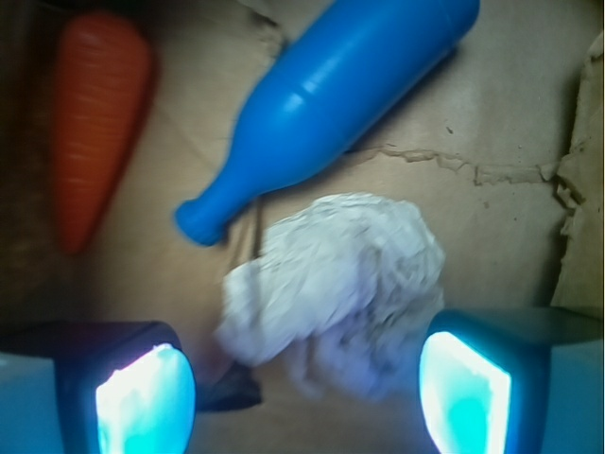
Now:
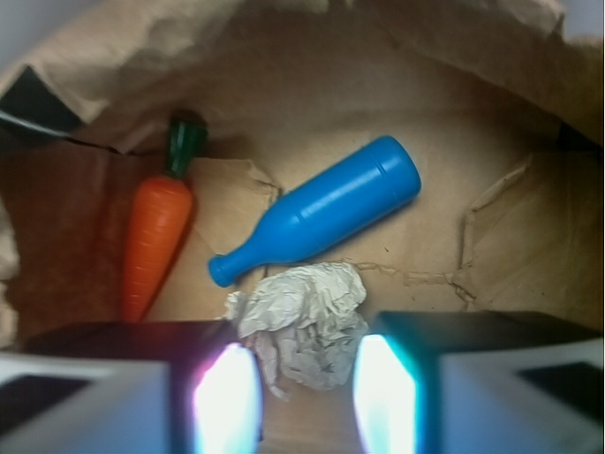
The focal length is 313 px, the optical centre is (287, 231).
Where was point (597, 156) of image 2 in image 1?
out of view
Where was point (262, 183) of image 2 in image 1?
[257, 21]
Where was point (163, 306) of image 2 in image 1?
[117, 223]
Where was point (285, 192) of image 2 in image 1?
[291, 41]
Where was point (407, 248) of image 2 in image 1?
[483, 126]
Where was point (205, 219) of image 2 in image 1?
[173, 91]
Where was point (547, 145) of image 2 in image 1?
out of view
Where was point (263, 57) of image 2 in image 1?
out of view
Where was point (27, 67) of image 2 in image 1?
out of view
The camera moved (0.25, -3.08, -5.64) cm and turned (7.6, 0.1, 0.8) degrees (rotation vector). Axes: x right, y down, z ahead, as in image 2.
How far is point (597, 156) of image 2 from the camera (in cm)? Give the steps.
Same point in image 1: out of view, so can't triangulate
Depth ≈ 12.3 cm
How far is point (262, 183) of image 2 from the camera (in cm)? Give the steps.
Same point in image 1: (257, 21)
Lens distortion: too large to triangulate
Depth ≈ 17.0 cm
